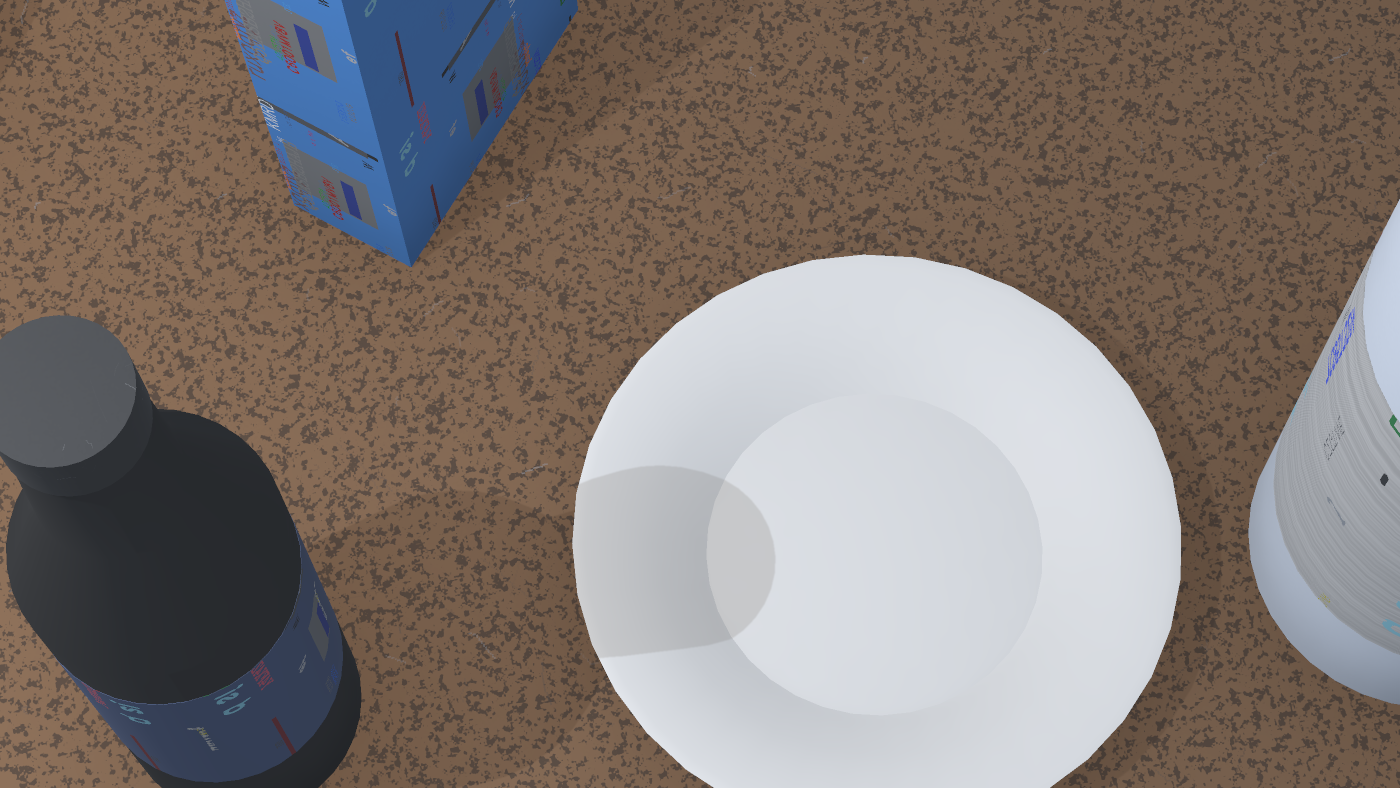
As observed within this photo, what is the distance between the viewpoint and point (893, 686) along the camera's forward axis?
2.549 feet

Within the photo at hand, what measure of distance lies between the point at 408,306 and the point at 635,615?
4.33 inches

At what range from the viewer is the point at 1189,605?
78.8cm

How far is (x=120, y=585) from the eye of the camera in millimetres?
617

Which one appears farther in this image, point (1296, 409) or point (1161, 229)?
point (1161, 229)

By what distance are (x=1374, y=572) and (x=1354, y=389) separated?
6.3 cm

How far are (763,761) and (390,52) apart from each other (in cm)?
19.7

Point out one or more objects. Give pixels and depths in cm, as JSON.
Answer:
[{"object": "plate", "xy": [876, 534], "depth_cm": 79.1}]

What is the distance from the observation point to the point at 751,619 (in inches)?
30.85

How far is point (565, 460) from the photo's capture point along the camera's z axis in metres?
0.803

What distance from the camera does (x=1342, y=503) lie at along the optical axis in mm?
696

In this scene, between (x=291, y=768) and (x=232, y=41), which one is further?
(x=232, y=41)

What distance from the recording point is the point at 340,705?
2.460ft

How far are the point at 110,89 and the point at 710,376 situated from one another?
18.8 centimetres

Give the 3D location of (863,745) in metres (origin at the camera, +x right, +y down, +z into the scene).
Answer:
(0.041, 0.088, 0.767)

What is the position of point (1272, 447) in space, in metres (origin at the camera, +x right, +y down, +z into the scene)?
(0.150, 0.014, 0.802)

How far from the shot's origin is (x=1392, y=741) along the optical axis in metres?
0.775
